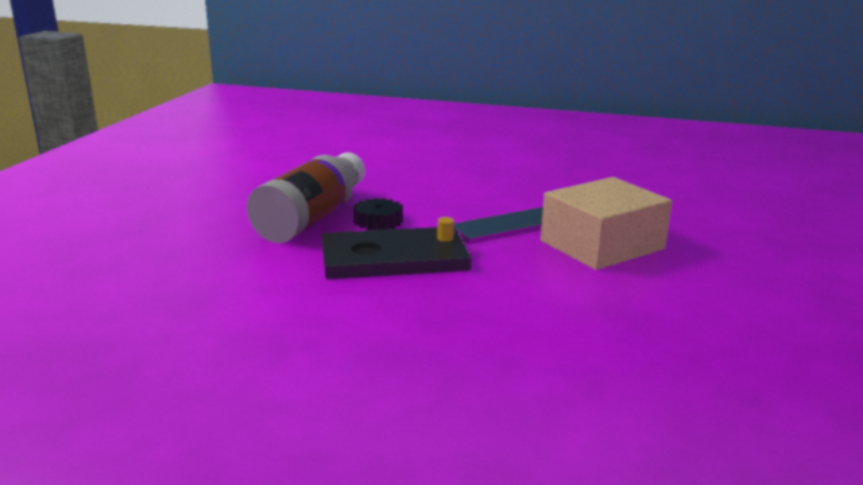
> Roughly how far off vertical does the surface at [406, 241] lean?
90°
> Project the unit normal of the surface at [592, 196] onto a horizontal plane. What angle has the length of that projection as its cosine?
90°
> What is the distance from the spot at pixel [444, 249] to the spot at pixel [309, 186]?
12 centimetres
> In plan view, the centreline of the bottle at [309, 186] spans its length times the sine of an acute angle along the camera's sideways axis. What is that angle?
23°
